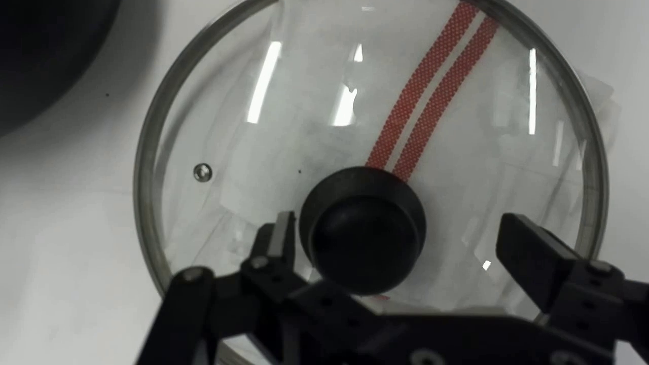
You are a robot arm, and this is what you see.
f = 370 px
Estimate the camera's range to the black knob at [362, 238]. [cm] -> About 17.4 cm
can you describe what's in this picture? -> a clear glass lid with a metal rim and a round black knob is seen from above, with a white cloth with red stripes visible through the glass. black gripper fingers reach in from the bottom of the frame, and part of a dark rounded object shows in the top left corner.
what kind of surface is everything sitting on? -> it's a plain white surface.
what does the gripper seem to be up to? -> grasping or placing a glass lid
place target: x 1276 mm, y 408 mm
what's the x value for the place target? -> the x value is 1276 mm.
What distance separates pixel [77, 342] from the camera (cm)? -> About 24.3 cm
